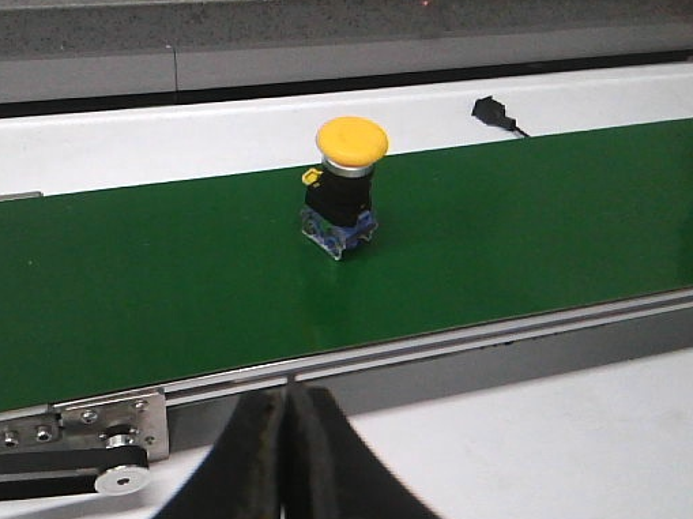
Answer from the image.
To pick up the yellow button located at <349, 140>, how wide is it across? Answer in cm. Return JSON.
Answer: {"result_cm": 3.5}
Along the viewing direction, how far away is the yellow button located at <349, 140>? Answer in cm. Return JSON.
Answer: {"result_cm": 33.3}
